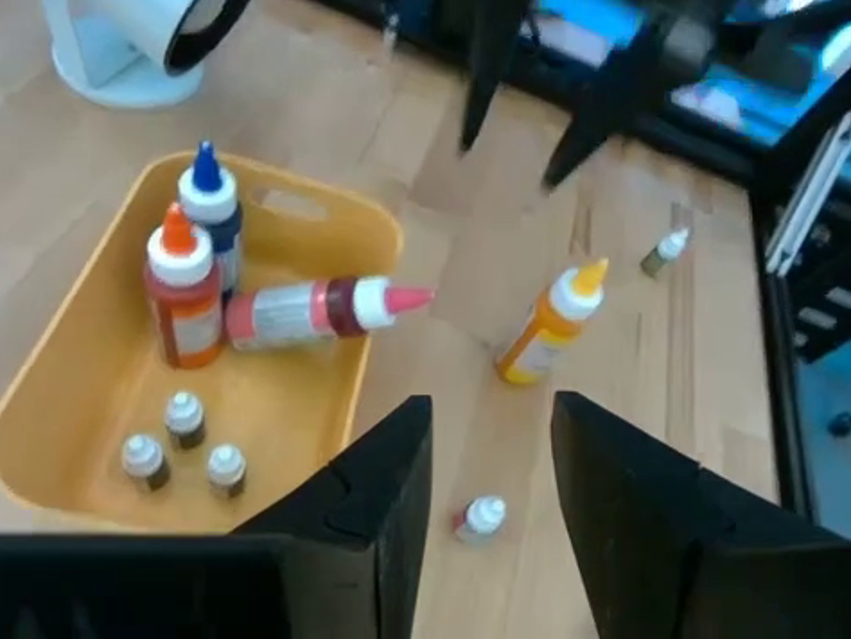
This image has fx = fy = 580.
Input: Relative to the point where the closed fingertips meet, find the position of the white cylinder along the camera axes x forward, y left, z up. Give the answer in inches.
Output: [10.4, 8.3, 8.1]
